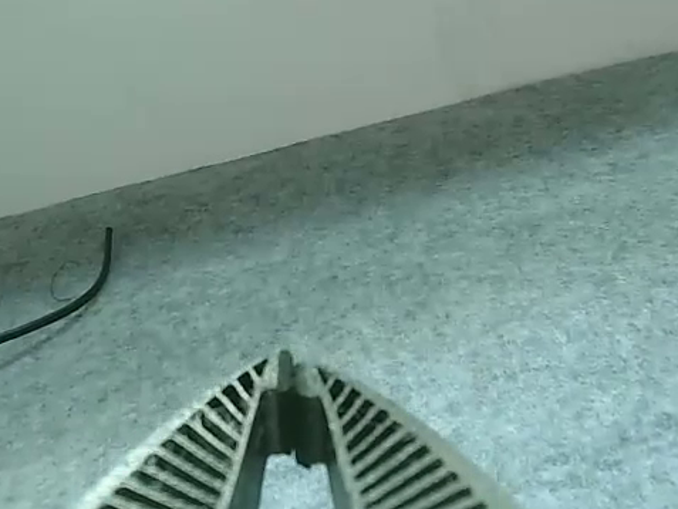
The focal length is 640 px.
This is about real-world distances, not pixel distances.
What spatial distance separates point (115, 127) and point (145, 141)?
20mm

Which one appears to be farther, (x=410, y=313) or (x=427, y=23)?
(x=427, y=23)

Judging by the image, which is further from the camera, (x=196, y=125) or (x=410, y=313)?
(x=196, y=125)

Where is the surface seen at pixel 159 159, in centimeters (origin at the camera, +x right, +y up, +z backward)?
(-12.1, 6.4, -43.8)

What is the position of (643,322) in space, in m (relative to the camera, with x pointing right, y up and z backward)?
(0.130, -0.029, -0.271)

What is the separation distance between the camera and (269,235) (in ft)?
1.209

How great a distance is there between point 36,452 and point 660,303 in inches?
10.67

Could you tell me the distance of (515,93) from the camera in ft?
1.522

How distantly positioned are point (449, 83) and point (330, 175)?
4.78 inches

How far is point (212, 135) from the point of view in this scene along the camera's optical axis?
438mm

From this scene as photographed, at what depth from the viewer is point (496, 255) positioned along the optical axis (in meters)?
0.321

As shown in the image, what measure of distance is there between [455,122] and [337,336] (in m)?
0.214

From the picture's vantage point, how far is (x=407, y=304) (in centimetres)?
30.3

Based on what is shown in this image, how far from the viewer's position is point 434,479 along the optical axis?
9.1 centimetres

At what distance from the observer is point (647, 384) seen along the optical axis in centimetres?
24.6

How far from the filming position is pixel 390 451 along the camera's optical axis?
0.098 meters

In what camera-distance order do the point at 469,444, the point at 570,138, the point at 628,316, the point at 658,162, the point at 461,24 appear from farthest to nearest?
the point at 461,24 → the point at 570,138 → the point at 658,162 → the point at 628,316 → the point at 469,444

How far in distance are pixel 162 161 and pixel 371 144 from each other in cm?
14.3

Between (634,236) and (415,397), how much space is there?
0.146m

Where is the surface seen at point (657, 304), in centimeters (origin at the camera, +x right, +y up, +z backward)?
(13.9, -2.2, -27.8)

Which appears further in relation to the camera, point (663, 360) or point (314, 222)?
point (314, 222)

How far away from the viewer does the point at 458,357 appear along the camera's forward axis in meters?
0.272

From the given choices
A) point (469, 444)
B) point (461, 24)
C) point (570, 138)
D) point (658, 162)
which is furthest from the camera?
point (461, 24)
